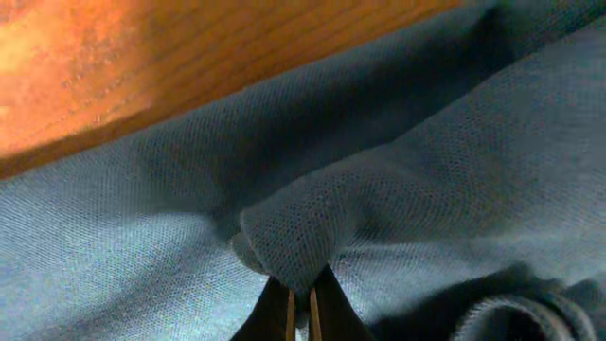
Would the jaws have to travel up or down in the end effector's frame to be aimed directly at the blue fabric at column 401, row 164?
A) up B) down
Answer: A
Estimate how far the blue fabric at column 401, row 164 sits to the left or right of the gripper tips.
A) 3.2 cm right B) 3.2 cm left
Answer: A
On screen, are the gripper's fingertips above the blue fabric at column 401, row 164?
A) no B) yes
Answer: A
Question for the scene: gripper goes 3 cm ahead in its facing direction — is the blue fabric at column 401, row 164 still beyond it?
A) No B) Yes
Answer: A
